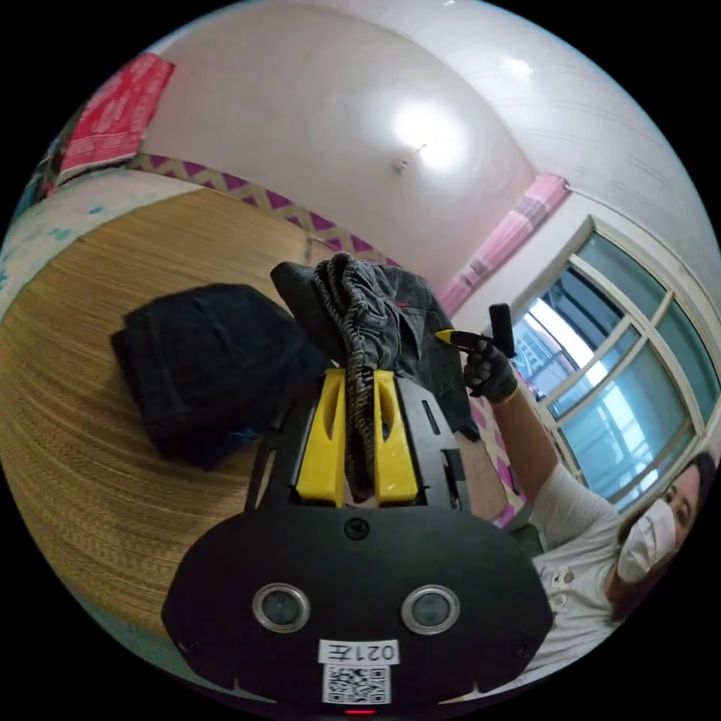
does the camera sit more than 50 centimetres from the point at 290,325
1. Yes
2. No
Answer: 2
